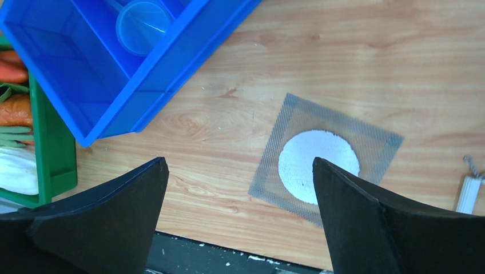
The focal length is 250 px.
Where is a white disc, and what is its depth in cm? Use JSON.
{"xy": [314, 144], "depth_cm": 26.6}
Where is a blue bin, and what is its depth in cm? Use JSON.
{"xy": [110, 87], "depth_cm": 35.1}
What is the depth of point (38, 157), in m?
0.342
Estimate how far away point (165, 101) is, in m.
0.318
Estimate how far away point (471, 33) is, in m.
0.207
